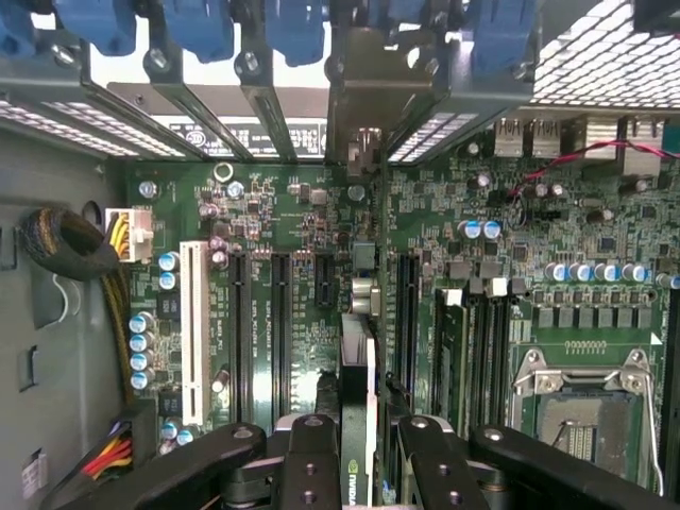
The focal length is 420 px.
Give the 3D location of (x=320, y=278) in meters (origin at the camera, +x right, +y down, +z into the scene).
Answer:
(-0.009, 0.009, 0.205)

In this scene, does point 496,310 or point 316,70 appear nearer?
point 316,70

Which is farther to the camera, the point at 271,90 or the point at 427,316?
the point at 427,316

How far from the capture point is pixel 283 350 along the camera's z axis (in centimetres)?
20.7

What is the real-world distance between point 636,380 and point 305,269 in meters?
0.182

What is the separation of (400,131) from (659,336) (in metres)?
0.185

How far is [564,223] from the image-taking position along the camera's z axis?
0.688 ft

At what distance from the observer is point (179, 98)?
105mm

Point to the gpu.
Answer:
(359, 351)

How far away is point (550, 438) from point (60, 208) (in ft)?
0.810

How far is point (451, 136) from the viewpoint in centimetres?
14.0

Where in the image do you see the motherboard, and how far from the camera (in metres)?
(298,308), 0.206 metres

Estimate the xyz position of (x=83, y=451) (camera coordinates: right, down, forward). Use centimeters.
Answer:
(-10.8, 8.1, 17.5)

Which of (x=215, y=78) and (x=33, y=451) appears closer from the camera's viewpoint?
(x=215, y=78)

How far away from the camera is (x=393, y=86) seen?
100mm

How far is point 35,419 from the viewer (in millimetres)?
149

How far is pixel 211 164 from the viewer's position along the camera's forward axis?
7.86 inches

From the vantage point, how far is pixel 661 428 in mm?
219

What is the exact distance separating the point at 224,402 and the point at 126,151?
12.4cm
